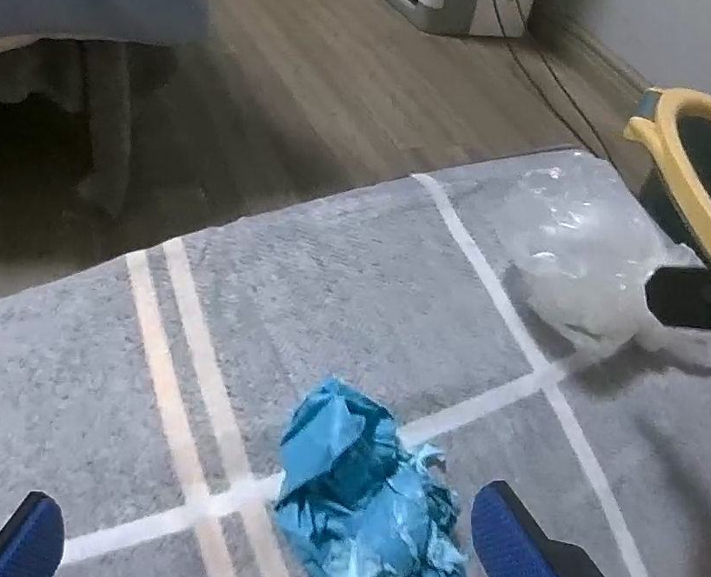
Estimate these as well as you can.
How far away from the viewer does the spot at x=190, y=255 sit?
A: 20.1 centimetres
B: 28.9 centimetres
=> A
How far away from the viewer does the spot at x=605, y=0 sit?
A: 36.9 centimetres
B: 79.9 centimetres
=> B
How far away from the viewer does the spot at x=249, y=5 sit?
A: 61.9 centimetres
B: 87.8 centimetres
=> B
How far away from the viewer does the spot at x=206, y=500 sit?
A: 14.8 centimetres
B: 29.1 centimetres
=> A
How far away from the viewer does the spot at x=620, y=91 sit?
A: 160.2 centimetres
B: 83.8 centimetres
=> B
